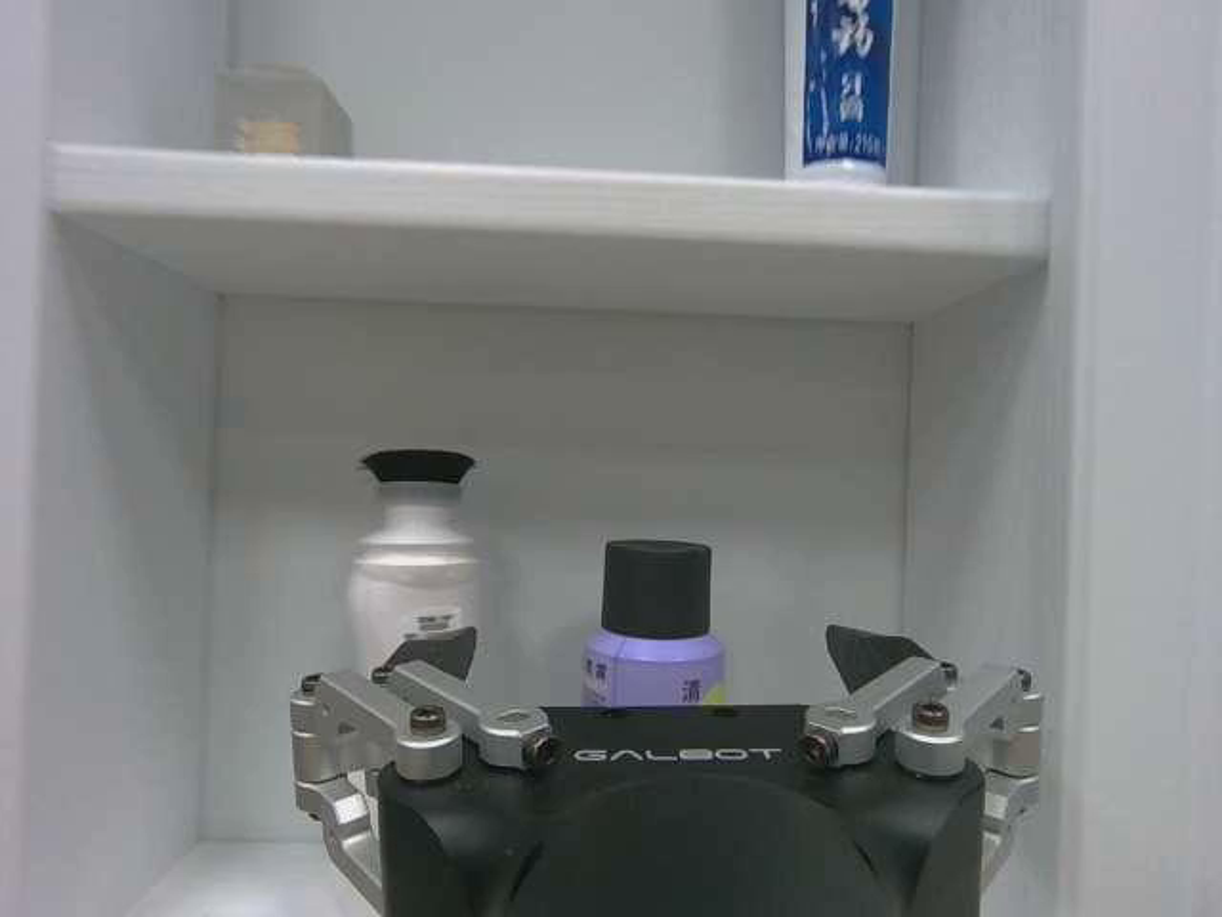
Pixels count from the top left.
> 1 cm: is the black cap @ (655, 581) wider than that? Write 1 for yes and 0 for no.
1
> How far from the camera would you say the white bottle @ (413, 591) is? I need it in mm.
Roughly 217 mm from the viewpoint.
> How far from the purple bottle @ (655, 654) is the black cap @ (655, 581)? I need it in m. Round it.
Around 0.02 m.
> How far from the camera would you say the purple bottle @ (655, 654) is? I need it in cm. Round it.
The purple bottle @ (655, 654) sits about 22 cm away.
